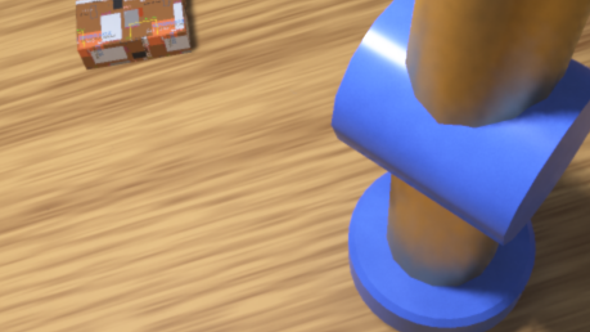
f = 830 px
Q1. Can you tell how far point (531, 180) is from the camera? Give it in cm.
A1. 34 centimetres

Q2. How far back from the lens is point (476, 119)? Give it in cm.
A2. 34 centimetres

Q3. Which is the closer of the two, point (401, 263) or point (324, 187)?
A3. point (401, 263)

